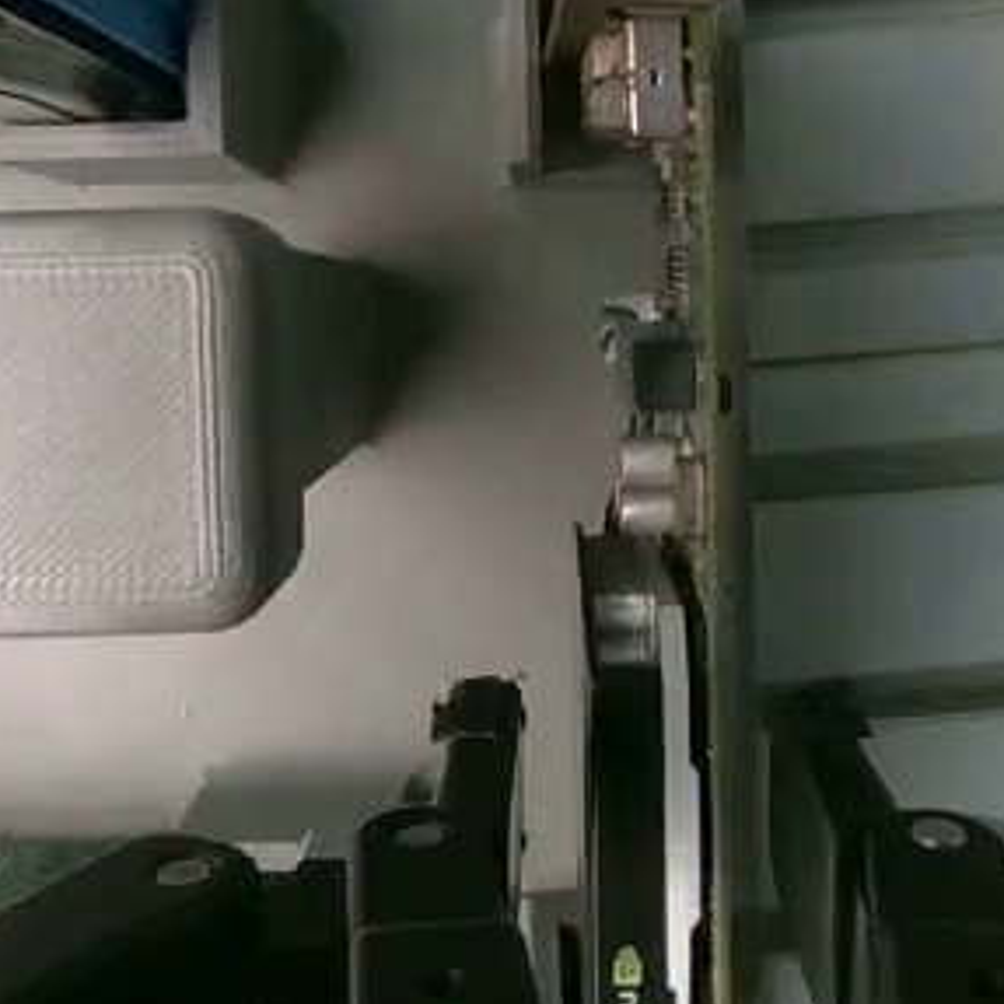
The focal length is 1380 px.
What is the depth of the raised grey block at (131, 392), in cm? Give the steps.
Real size ~ 2.9 cm
Edges: (125, 210), (141, 633)
Size in pixels = sqrt((141 - 125)**2 + (633 - 210)**2) = 423 px
Distance from the camera = focal length * real size / size in pixels = 1380 * 2.9 / 423 = 9.5 cm
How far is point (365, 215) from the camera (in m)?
0.23
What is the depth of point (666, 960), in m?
0.16
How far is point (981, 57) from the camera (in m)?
0.24
